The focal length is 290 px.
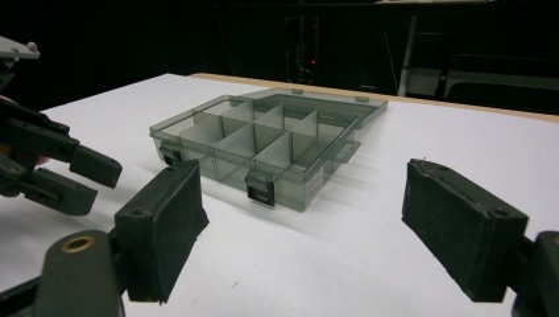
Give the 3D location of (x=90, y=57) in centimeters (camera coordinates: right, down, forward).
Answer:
(-70.0, -37.3, 105.5)

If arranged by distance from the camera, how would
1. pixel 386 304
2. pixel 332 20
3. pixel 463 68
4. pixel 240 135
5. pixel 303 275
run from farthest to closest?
pixel 332 20, pixel 463 68, pixel 240 135, pixel 303 275, pixel 386 304

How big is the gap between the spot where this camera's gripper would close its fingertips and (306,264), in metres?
0.111

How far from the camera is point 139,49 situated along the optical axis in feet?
3.875

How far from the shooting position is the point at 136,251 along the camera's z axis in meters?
0.066

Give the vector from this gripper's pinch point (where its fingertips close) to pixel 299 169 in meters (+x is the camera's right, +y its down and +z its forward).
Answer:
(0.013, 0.006, 0.190)

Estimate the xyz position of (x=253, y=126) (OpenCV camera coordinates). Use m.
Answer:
(-0.027, -0.035, 0.312)

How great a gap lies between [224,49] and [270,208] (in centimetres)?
165.2

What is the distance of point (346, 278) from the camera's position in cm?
18.9

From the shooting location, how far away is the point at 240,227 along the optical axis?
234 mm

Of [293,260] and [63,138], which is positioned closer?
[293,260]

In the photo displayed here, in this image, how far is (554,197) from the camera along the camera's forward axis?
24.5 centimetres

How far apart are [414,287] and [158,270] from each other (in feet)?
0.557

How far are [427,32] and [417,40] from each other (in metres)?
0.058

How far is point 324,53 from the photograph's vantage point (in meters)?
1.846

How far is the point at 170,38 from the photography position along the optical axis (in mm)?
1290

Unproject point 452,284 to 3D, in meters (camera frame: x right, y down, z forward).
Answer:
(0.110, 0.080, 0.180)

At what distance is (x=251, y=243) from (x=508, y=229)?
17.8cm

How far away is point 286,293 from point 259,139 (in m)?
0.173

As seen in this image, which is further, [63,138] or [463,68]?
[463,68]

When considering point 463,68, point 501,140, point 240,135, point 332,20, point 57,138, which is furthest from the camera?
point 332,20

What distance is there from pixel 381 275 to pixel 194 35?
1480 millimetres

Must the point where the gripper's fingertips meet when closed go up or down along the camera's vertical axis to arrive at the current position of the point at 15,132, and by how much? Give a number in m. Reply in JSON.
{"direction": "up", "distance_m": 0.026}

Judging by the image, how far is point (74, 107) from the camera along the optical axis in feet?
1.688

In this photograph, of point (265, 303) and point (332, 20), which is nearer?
point (265, 303)

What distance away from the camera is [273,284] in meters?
0.187

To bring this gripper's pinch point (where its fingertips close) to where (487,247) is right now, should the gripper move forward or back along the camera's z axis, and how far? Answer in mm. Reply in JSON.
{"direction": "back", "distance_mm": 46}
